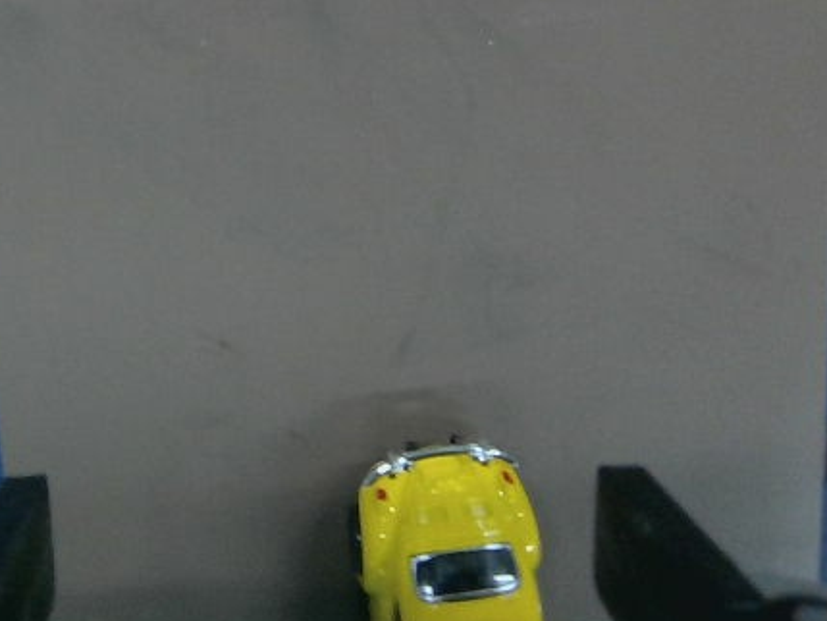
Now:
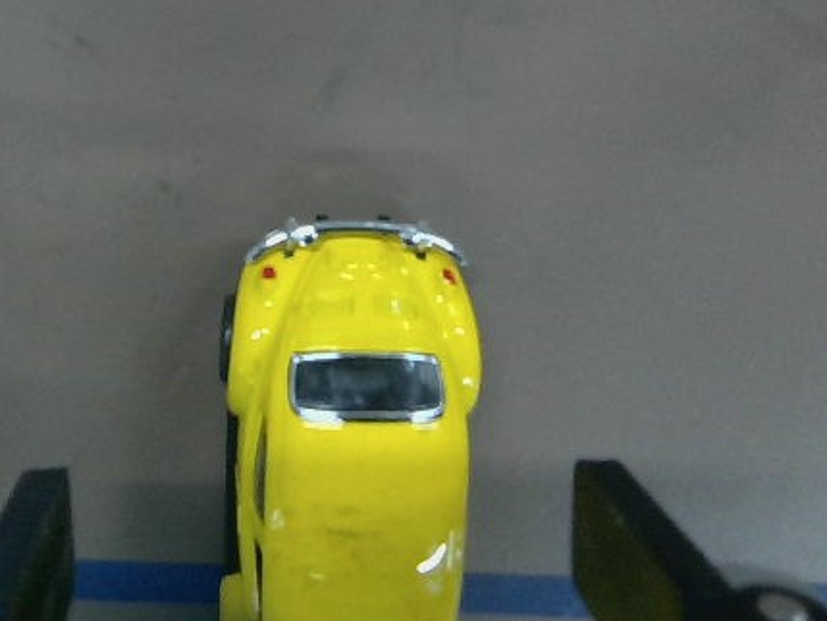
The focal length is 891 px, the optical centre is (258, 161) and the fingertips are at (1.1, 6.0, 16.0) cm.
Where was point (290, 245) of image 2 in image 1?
[393, 472]
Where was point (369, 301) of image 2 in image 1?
[456, 509]
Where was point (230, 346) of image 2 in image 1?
[361, 548]
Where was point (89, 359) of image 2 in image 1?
[246, 560]
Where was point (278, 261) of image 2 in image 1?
[386, 483]
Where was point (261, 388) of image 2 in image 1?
[390, 579]
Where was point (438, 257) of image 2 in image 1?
[497, 463]
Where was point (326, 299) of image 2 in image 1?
[426, 511]
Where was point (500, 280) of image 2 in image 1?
[541, 468]
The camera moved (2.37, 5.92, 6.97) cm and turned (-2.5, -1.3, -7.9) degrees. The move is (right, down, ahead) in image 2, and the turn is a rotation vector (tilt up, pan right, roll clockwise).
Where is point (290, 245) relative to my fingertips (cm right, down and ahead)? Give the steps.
Match in image 1: (393, 472)
Lens distortion: small
Corrected for the turn = (393, 472) rotated by (2.5, 1.3, 7.9) degrees = (371, 447)
Disparity in y = 447 - 245 = 202 px
Pixels from centre = 447 - 161 = 286 px
Depth = (focal length * move down - pixels from centre * move ahead) / disparity = (891 * 5.92 - 286 * 6.97) / 202 = (5274.72 - 1993.42) / 202 = 3281.3 / 202 = 16.2 cm
Right of the camera = (x - centre x) * depth / focal length = (290 - 258) * 16.2 / 891 = 0.6 cm
Down from the camera = (y - centre y) * depth / focal length = (245 - 161) * 16.2 / 891 = 1.5 cm
Offset = (right, down, depth) - fingertips = (0.6, 1.5, 16.2) - (1.1, 6.0, 16.0) = (-0.5, -4.5, 0.2) cm
Between the fingers? no
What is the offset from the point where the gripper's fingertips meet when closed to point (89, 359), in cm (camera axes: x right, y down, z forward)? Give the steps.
Match in image 1: (246, 560)
Lens distortion: small
Corrected for the turn = (246, 560) rotated by (2.5, 1.3, 7.9) degrees = (215, 510)
Disparity in y = 510 - 359 = 151 px
Pixels from centre = 510 - 161 = 349 px
Depth = (focal length * move down - pixels from centre * move ahead) / disparity = (891 * 5.92 - 349 * 6.97) / 151 = (5274.72 - 2432.53) / 151 = 2842.19 / 151 = 18.8 cm
Right of the camera = (x - centre x) * depth / focal length = (89 - 258) * 18.8 / 891 = -3.6 cm
Down from the camera = (y - centre y) * depth / focal length = (359 - 161) * 18.8 / 891 = 4.2 cm
Offset = (right, down, depth) - fingertips = (-3.6, 4.2, 18.8) - (1.1, 6.0, 16.0) = (-4.7, -1.8, 2.8) cm
Between the fingers? no
